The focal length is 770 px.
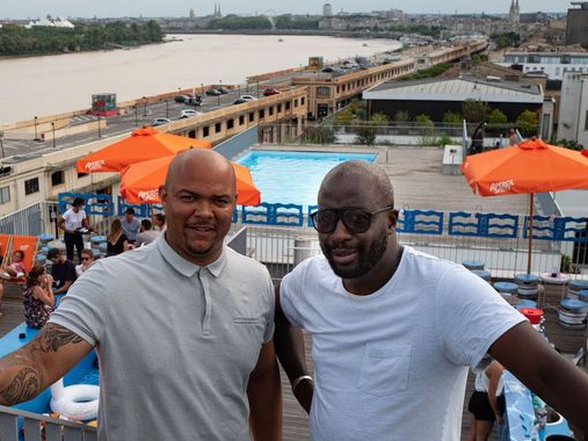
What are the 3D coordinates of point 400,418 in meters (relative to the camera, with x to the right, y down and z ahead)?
(0.29, 0.54, 2.12)

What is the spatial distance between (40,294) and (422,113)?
50009 millimetres

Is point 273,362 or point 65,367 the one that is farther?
point 273,362

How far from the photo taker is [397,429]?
2.12 m

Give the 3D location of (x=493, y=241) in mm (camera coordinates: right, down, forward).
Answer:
(3672, 410, 14941)

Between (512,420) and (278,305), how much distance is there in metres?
4.02

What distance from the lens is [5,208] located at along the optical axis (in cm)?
3952

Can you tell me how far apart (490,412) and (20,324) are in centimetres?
532

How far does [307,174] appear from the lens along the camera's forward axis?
2555 centimetres

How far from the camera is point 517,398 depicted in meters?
6.23

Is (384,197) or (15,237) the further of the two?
(15,237)

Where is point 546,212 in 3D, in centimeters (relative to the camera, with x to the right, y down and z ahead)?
(573, -16, 1856)

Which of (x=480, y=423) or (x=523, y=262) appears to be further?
(x=523, y=262)

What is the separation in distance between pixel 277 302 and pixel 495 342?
2.21 ft

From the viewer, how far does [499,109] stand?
53.6 m

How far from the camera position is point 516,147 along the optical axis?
11097 millimetres

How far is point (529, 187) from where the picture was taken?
10.5 meters

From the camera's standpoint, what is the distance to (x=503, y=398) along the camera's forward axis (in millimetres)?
6316

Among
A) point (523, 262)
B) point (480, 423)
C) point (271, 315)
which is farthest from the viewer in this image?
point (523, 262)

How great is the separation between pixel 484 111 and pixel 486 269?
3897cm

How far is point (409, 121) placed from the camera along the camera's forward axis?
55002mm

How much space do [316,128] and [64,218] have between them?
26.2 m

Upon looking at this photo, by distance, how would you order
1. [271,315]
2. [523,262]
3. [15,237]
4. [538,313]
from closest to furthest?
[271,315]
[538,313]
[15,237]
[523,262]
